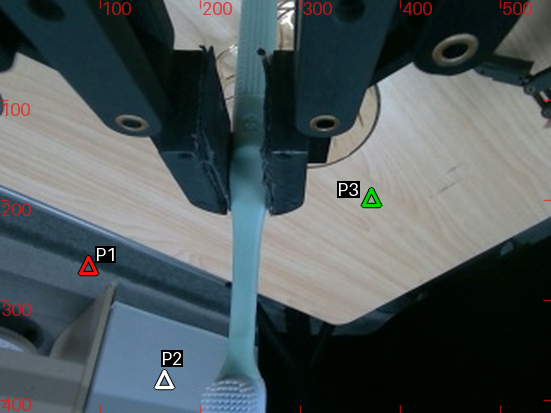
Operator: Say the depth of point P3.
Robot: 15.9 in
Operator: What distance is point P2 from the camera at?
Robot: 54.3 in
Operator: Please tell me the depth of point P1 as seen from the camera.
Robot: 53.3 in
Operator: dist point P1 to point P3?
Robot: 49.1 in
